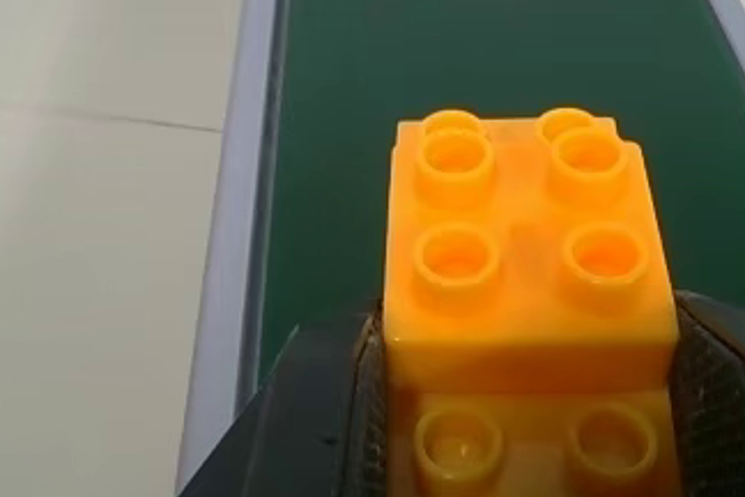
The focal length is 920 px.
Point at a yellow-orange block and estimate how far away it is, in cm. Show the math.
Pixel: (523, 318)
Endpoints: (385, 342), (677, 336)
Size in pixels = sqrt((677 - 385)^2 + (342 - 336)^2) = 292 px
Actual size: about 3.0 cm
Distance = focal length * actual size / size in pixels = 920 * 3.0 / 292 = 9.5 cm
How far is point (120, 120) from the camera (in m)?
0.253
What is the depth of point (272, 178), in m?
0.126
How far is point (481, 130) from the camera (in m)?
0.115
